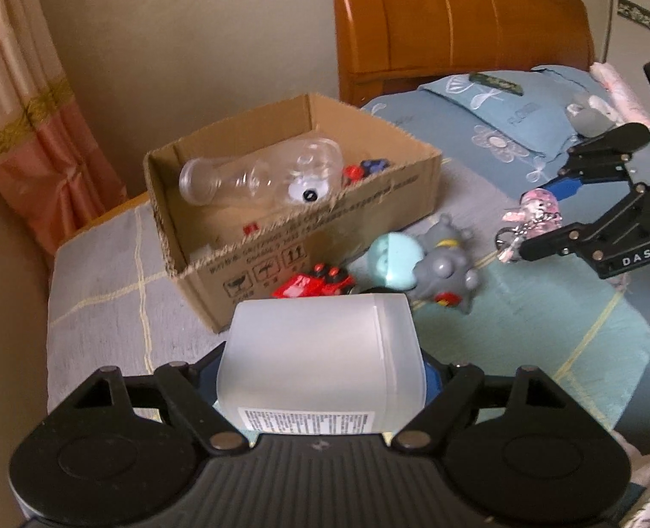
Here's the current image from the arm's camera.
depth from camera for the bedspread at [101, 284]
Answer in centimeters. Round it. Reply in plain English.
Looking through the camera, the bedspread at [101, 284] is about 29cm away.
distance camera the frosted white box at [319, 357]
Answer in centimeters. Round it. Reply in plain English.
Relative to the camera, the frosted white box at [319, 357] sits at a depth of 11cm.
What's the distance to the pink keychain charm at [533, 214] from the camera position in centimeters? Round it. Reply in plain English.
The pink keychain charm at [533, 214] is at a depth of 20cm.
